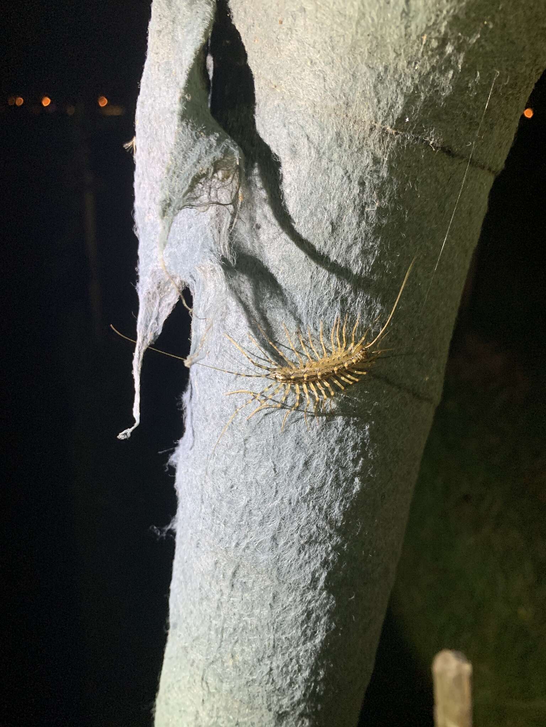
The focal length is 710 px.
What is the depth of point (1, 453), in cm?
26.1
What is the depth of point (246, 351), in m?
0.219
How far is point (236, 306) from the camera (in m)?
0.217
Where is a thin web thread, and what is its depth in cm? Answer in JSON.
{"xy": [460, 190], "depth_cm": 21.8}
